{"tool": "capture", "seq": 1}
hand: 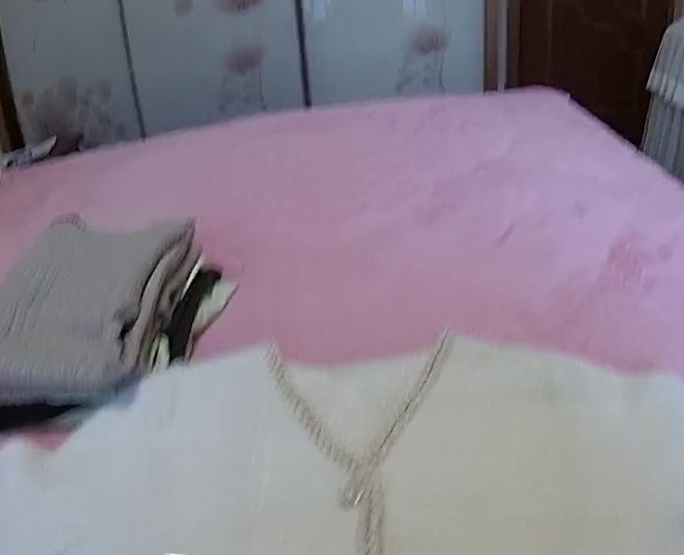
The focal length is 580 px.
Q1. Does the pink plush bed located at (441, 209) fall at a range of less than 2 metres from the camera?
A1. Yes.

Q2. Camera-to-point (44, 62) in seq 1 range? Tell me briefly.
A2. Roughly 2.149 metres from the viewpoint.

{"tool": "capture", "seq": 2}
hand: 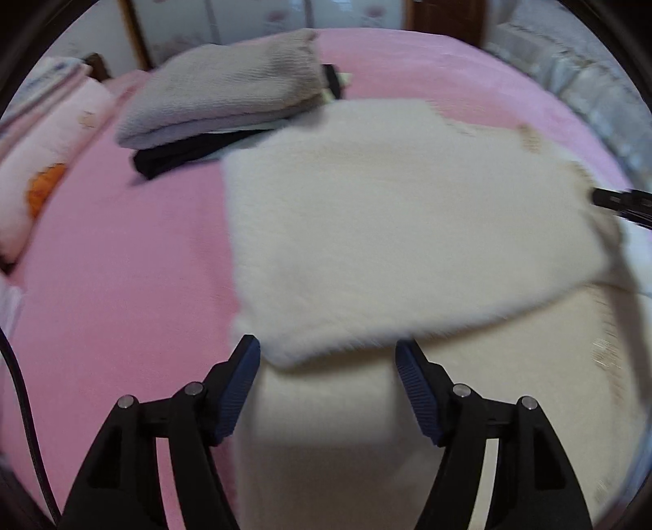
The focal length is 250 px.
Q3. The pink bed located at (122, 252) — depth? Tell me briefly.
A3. Approximately 0.162 metres.

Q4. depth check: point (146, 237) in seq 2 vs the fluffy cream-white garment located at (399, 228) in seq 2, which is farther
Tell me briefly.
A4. It would be point (146, 237) in seq 2.

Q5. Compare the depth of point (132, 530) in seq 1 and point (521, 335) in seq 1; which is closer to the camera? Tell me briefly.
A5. I'd say point (132, 530) in seq 1.

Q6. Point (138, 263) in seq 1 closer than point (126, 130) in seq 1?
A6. Yes.

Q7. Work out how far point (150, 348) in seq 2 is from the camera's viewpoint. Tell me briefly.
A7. Around 0.125 metres.

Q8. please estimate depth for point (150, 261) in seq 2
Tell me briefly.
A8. Maybe 0.156 metres.

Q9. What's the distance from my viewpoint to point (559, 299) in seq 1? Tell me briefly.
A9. Estimated at 0.625 metres.

